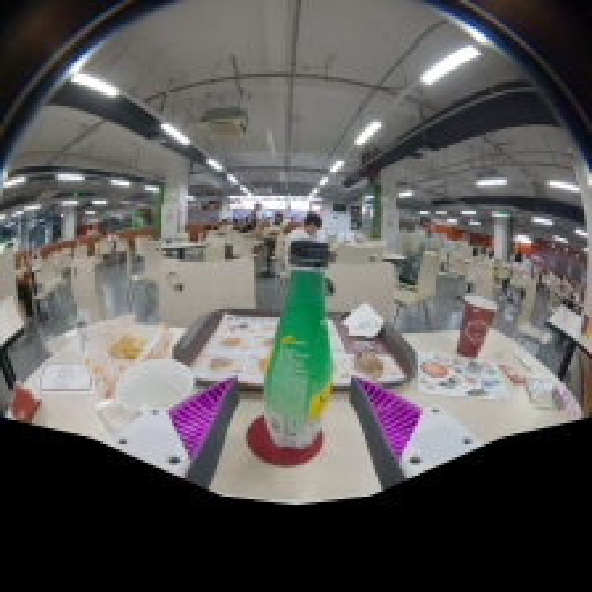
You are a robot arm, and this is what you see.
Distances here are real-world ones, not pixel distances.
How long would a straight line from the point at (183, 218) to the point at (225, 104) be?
About 3840 millimeters.
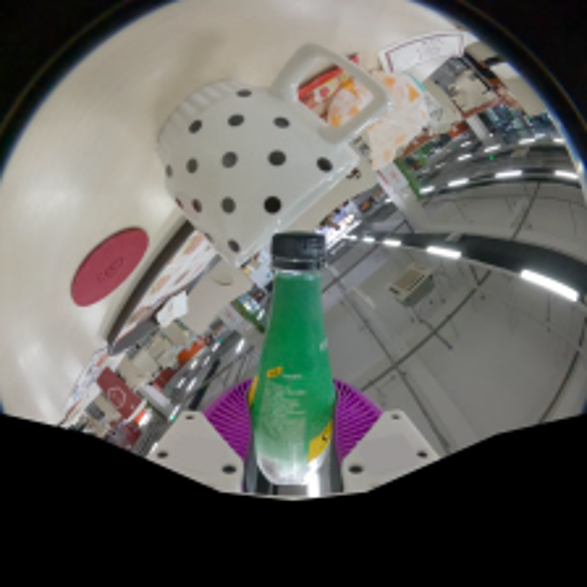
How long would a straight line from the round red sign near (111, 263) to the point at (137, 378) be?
About 4144 millimeters.
